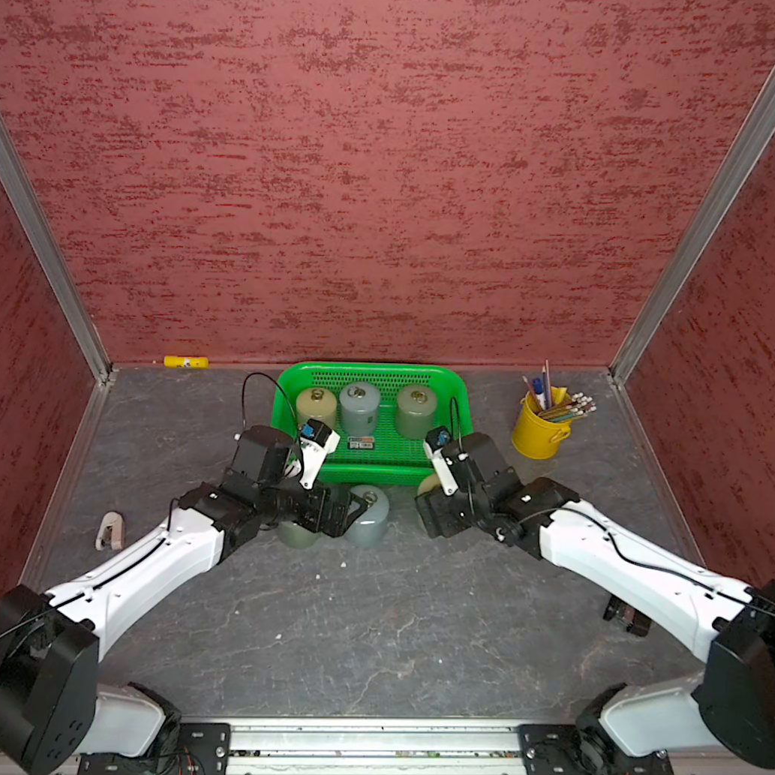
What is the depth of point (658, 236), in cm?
102.0
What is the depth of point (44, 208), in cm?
97.2
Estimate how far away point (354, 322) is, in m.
1.174
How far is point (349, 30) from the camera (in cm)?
75.6
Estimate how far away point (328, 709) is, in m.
0.792
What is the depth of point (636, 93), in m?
0.823
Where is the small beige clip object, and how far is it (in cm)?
(111, 524), 96.0 cm
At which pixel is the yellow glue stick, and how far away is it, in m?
(190, 361), 1.243 m
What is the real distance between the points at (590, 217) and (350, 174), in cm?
44.2
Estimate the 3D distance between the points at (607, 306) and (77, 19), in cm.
105.6
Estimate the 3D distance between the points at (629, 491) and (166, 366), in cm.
100.5
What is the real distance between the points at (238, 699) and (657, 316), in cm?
107.5
